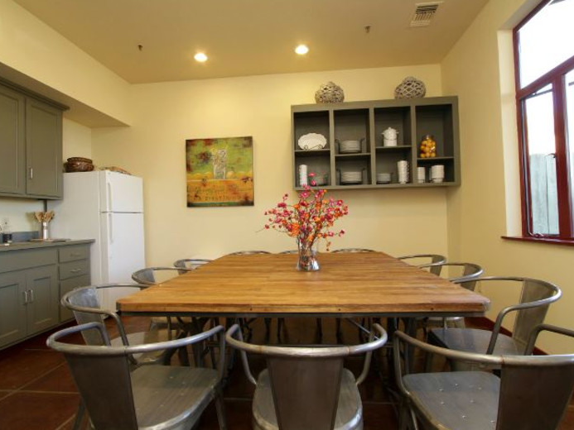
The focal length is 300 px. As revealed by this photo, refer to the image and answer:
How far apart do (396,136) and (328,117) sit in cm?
88

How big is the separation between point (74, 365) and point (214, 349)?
1.78 meters

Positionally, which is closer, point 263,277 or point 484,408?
point 484,408

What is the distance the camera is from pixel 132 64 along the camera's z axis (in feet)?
12.1

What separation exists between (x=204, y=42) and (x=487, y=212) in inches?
137

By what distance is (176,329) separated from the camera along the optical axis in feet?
6.33

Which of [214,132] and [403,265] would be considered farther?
[214,132]

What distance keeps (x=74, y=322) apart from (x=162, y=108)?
114 inches

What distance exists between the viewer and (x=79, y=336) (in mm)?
2956

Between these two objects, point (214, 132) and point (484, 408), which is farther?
point (214, 132)

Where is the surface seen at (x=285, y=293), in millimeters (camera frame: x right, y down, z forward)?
(-8, 360, 1359)

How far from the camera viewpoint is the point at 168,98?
4.15 metres

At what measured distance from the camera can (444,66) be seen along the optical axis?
371 cm

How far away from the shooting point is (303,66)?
3799mm

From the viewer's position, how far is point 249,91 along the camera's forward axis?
4025 millimetres

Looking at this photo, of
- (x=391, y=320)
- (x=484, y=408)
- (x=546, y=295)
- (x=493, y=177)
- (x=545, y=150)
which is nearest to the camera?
(x=484, y=408)

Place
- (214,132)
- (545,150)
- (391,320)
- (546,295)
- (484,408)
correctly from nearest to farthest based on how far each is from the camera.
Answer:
1. (484,408)
2. (546,295)
3. (391,320)
4. (545,150)
5. (214,132)

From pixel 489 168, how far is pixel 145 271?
319 centimetres

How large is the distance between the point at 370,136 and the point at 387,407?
8.98 ft

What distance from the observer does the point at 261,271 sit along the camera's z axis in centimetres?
192

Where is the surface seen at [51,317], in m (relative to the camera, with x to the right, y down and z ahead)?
(-2.31, 1.01, 2.93)

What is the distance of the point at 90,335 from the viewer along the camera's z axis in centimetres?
136

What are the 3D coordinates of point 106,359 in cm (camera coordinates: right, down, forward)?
(-52, 42, 86)
